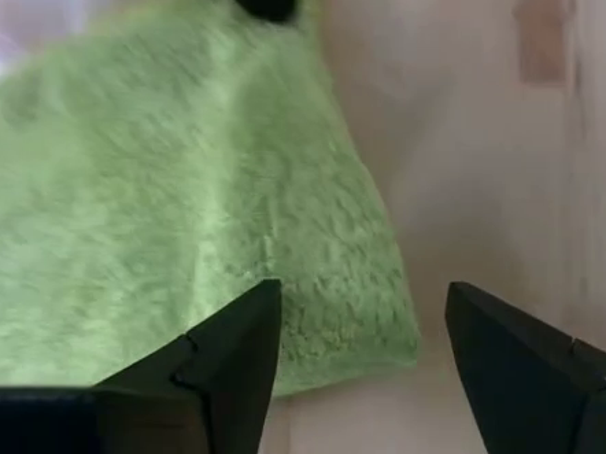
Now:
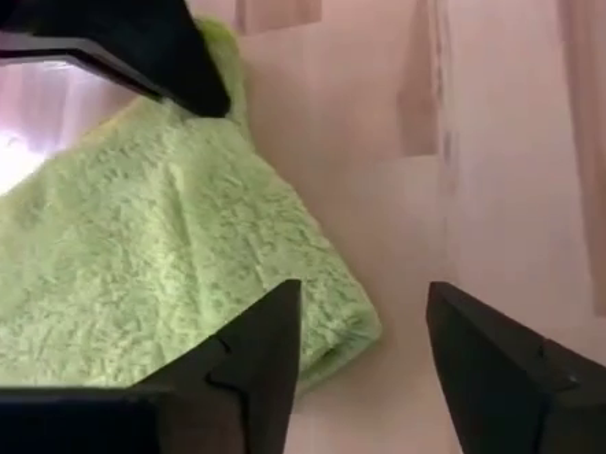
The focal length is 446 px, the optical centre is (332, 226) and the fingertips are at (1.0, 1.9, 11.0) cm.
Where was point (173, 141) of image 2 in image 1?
[222, 54]
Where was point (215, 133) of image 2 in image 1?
[272, 49]
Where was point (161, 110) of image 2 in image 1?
[208, 7]
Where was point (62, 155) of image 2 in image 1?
[70, 42]
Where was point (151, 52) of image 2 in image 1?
out of view
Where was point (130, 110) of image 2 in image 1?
[168, 1]
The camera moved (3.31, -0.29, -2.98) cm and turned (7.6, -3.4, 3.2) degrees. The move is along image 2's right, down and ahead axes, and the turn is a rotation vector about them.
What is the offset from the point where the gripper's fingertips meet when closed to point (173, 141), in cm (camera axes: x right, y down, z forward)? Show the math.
Same point in image 1: (222, 54)
Lens distortion: small
With the camera's turn undone = (222, 54) rotated by (-7.6, 3.4, -3.2) degrees = (246, 126)
Parallax in x = 246 - 173 = 73 px
Pixels from centre = 246 - 332 = -86 px
Depth = (focal length * move right - pixels from centre * move ahead) / parallax = (446 * 3.31 - (-86) * (-2.98)) / 73 = (1476.26 - 256.28) / 73 = 1219.98 / 73 = 16.7 cm
Right of the camera = (x - centre x) * depth / focal length = (173 - 332) * 16.7 / 446 = -6.0 cm
Down from the camera = (y - centre y) * depth / focal length = (141 - 226) * 16.7 / 446 = -3.2 cm
From the fingertips = (right, down, depth) - fingertips = (-6.0, -3.2, 16.7) - (1.0, 1.9, 11.0) = (-7.0, -5.1, 5.7) cm
Between the fingers? no
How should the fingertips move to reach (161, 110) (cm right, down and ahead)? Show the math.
Same point in image 1: (208, 7)
Lens distortion: small
With the camera's turn undone = (208, 7) rotated by (-7.6, 3.4, -3.2) degrees = (232, 85)
Parallax in x = 232 - 161 = 71 px
Pixels from centre = 232 - 332 = -100 px
Depth = (focal length * move right - pixels from centre * move ahead) / parallax = (446 * 3.31 - (-100) * (-2.98)) / 71 = (1476.26 - 298) / 71 = 1178.26 / 71 = 16.6 cm
Right of the camera = (x - centre x) * depth / focal length = (161 - 332) * 16.6 / 446 = -6.4 cm
Down from the camera = (y - centre y) * depth / focal length = (110 - 226) * 16.6 / 446 = -4.3 cm
From the fingertips = (right, down, depth) - fingertips = (-6.4, -4.3, 16.6) - (1.0, 1.9, 11.0) = (-7.4, -6.2, 5.6) cm
Between the fingers? no
